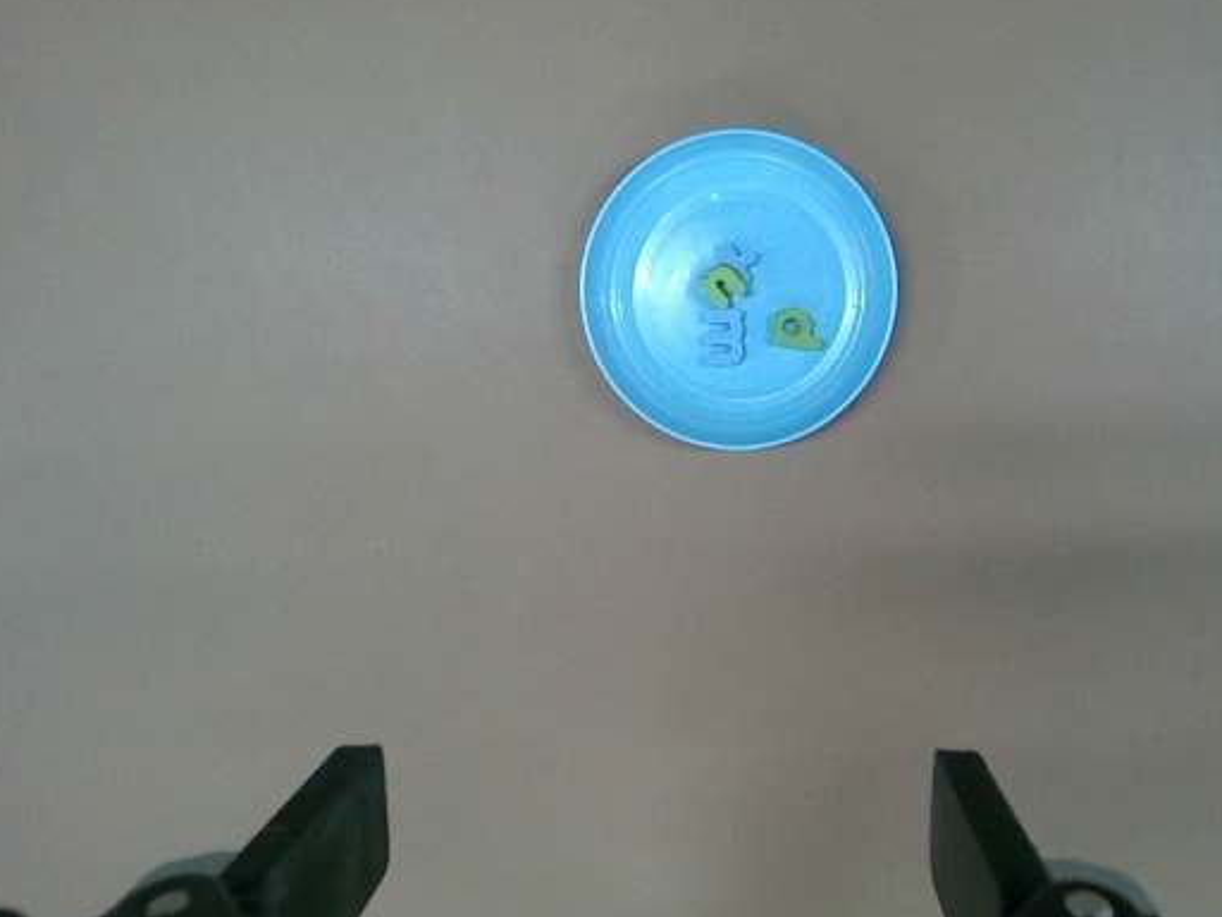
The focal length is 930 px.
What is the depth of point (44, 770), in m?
0.66
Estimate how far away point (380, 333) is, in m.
0.61
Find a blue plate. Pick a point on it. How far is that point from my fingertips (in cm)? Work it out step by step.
Where the fingertips would meet: at (658, 801), depth ≈ 16.4 cm
Blue plate: at (738, 263), depth ≈ 59.6 cm
Ahead = object depth - fingertip depth = 59.6 - 16.4 = 43.2 cm
Right of the fingertips ≈ 2.5 cm
Down from the fingertips ≈ -18.3 cm
Total distance = √(ahead² + right² + down²) = √(43.2² + 2.5² + (-18.3)²) = 47.0 cm
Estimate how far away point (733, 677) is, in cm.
63.8
